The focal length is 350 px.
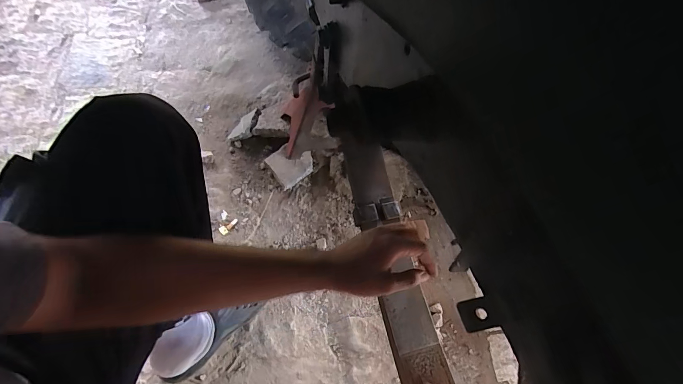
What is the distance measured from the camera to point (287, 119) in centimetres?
91.9

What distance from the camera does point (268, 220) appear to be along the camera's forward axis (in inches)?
32.37

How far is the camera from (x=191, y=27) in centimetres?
116.6

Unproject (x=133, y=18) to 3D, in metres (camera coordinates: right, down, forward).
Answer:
(-0.674, -0.562, 1.120)

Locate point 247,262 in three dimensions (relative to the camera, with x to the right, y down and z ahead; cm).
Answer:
(-10.2, 7.7, 37.5)

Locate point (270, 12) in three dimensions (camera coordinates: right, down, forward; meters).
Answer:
(-0.209, -0.528, 1.020)

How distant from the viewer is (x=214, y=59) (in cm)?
110.6

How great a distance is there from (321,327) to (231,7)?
111.8cm

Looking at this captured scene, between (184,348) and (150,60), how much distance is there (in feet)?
2.91

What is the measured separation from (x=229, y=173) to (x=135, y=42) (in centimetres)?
57.5

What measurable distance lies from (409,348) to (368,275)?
0.502 ft

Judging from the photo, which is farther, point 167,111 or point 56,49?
point 56,49

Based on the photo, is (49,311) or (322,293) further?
(322,293)

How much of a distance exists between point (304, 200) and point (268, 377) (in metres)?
0.39

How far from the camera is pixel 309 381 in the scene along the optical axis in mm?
652

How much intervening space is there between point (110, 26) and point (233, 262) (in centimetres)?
113.8

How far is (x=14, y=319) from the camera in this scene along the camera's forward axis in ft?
0.82

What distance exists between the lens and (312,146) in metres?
0.89

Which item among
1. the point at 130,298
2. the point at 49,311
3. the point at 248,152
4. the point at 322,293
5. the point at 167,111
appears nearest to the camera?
the point at 49,311

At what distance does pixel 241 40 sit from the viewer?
1161 mm

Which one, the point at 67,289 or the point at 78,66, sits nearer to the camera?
the point at 67,289

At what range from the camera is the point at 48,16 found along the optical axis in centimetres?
109.3

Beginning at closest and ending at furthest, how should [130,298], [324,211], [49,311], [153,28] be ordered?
[49,311]
[130,298]
[324,211]
[153,28]
